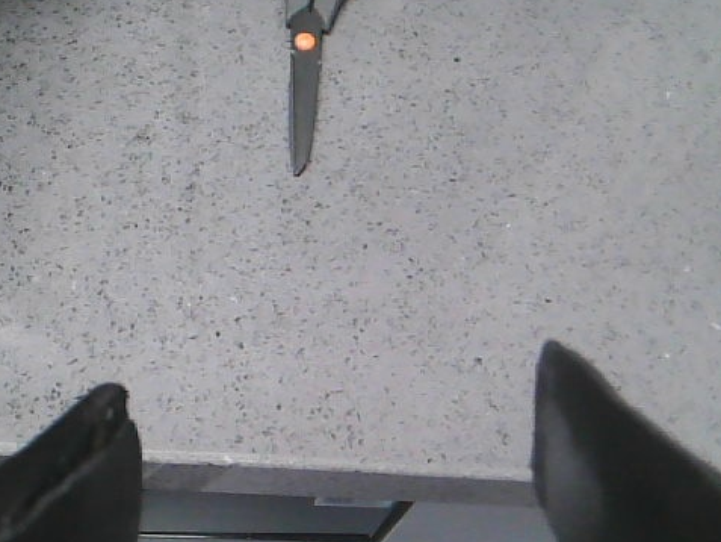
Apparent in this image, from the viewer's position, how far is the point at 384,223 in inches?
12.85

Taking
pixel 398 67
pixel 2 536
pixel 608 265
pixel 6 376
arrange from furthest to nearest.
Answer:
pixel 398 67 > pixel 608 265 > pixel 6 376 > pixel 2 536

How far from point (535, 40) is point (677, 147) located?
9.4cm

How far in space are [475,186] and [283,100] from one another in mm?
101

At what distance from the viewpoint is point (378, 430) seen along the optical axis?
10.93 inches

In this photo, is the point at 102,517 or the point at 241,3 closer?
the point at 102,517

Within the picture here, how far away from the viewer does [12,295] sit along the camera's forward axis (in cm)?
28.1

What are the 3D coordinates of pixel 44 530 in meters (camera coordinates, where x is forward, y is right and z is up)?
(0.082, -0.035, -0.028)

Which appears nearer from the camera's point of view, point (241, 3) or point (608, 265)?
point (608, 265)

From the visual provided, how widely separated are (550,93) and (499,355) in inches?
6.16

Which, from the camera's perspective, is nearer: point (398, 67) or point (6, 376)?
point (6, 376)

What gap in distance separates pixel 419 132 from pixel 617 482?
0.282 metres

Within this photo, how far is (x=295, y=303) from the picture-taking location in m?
0.299

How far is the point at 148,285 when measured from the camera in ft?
0.960

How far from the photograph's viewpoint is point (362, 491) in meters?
0.281

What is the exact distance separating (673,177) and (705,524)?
1.057 ft

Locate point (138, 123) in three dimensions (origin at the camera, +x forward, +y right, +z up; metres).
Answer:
(0.334, -0.102, 0.067)

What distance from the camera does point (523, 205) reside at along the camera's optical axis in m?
0.344

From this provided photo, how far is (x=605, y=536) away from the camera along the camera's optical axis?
0.313ft

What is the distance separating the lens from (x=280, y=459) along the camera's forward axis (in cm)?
26.7

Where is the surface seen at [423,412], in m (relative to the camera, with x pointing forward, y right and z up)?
(0.284, 0.024, -0.053)

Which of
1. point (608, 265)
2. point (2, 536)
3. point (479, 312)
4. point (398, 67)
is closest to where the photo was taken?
point (2, 536)

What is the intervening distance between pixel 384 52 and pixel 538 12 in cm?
10.0
